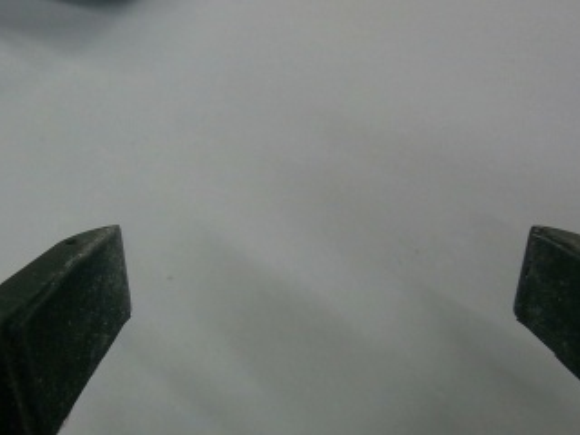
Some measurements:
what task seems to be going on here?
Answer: not clear, no task is evident
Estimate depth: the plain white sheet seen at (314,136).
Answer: From the viewpoint of this photo, the plain white sheet seen at (314,136) is 15.0 cm away.
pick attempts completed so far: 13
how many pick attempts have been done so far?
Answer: 13 pick attempts have been completed so far.
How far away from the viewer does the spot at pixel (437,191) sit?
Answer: The camera is separated from the spot at pixel (437,191) by 13.2 cm.
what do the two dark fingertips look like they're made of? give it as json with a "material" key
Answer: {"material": "black rubber or plastic"}
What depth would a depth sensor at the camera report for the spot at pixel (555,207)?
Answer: Along the camera's viewing axis, the spot at pixel (555,207) is 12.5 cm out.
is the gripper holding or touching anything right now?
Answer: nothing that can be seen
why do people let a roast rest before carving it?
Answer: resting helps the meat hold on to its juices when it's cut.
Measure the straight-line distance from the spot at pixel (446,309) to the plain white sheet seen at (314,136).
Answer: A string stretched from the spot at pixel (446,309) to the plain white sheet seen at (314,136) would measure 7.7 cm.
